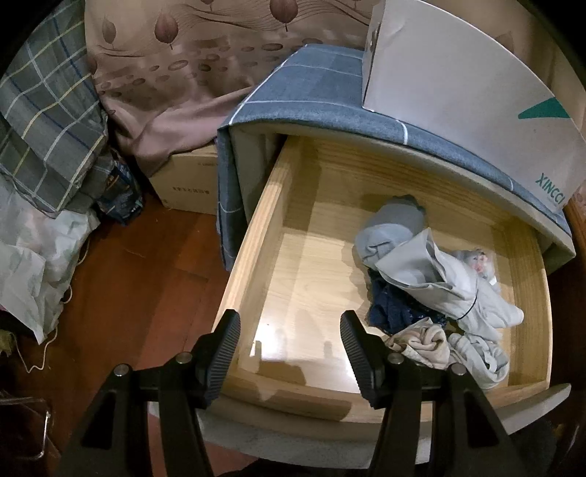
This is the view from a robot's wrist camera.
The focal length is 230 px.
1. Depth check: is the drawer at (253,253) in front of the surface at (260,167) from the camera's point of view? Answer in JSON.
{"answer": true}
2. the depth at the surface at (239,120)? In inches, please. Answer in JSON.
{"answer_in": 5.3}
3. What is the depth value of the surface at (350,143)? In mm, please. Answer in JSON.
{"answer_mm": 139}
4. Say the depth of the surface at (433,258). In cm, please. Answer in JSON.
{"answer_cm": 16.3}
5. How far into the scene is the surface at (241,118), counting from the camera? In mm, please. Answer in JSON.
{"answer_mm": 136}
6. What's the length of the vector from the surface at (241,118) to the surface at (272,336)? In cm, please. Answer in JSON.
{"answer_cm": 18.4}
